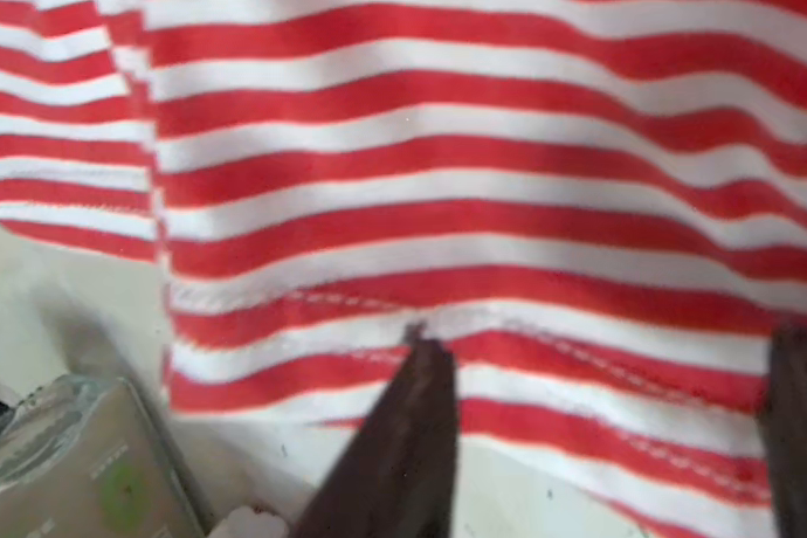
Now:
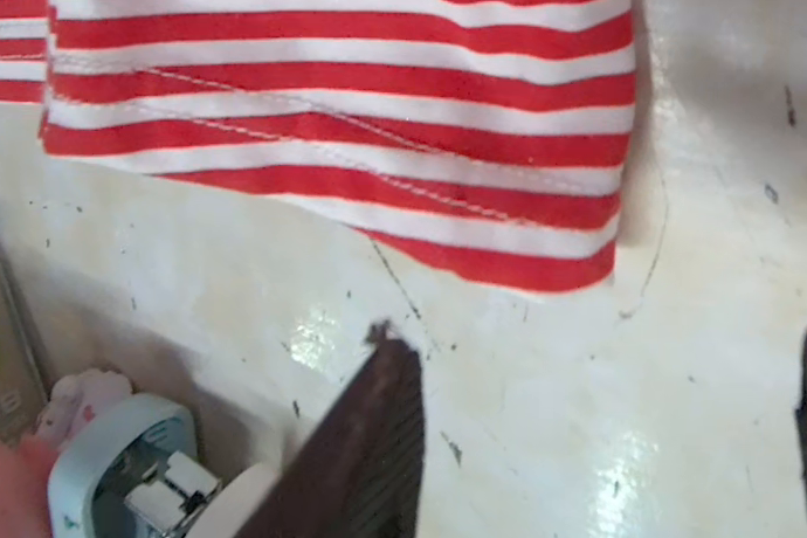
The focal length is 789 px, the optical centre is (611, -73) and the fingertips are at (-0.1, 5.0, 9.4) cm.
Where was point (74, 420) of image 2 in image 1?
out of view
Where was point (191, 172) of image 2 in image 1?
[355, 417]
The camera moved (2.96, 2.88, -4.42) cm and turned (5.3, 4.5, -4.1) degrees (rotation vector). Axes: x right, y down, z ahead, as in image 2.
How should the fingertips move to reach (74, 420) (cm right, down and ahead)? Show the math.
Same point in image 1: out of view, so can't triangulate
Depth ≈ 20.6 cm
Right of the camera ≈ -14.0 cm
Down from the camera ≈ 12.1 cm
Offset = (right, down, depth) − fingertips = (-14.0, 12.1, 20.6) − (-0.1, 5.0, 9.4) = (-13.9, 7.1, 11.2) cm
Between the fingers? no
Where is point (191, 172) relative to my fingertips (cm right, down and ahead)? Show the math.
Same point in image 1: (355, 417)
Lens distortion: small
Without the rotation = (355, 417) rotated by (-5.3, -4.5, 4.1) degrees = (224, 519)
Disparity in y = 519 − 172 = 347 px
Pixels from centre = 519 − (-73) = 592 px
Depth = (focal length × move down − pixels from centre × move ahead) / disparity = (789 × 2.88 − 592 × (-4.42)) / 347 = (2272.32 − (-2616.64)) / 347 = 4888.96 / 347 = 14.1 cm
Right of the camera ≈ -7.5 cm
Down from the camera ≈ 4.1 cm
Offset = (right, down, depth) − fingertips = (-7.5, 4.1, 14.1) − (-0.1, 5.0, 9.4) = (-7.4, -0.9, 4.7) cm
Between the fingers? no
